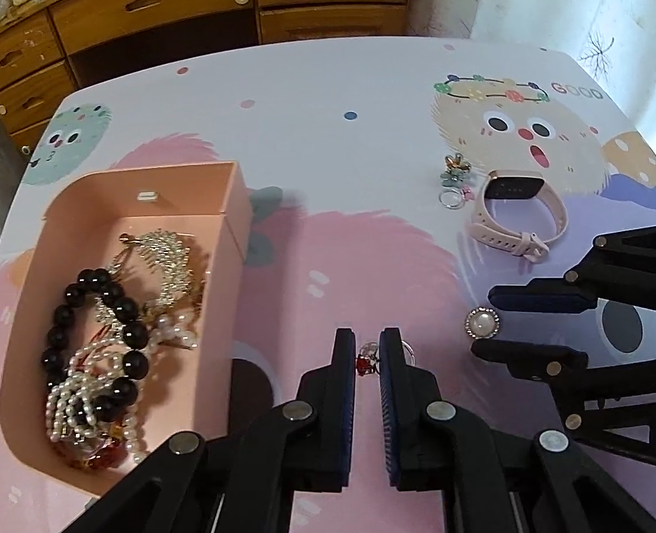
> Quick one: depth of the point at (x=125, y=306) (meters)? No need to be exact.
0.17 meters
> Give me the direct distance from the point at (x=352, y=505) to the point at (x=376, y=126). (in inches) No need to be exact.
10 inches
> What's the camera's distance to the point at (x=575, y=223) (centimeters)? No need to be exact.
22 centimeters
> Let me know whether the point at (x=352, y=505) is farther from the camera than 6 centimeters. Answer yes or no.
yes
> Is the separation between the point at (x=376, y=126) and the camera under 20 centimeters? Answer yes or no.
no
